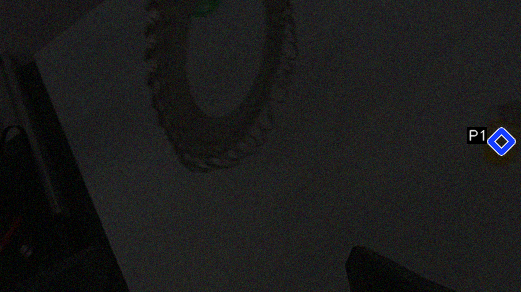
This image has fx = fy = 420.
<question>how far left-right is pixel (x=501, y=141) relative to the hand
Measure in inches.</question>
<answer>8.7 to the right</answer>
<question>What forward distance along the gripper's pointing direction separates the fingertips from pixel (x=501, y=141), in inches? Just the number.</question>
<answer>6.9</answer>
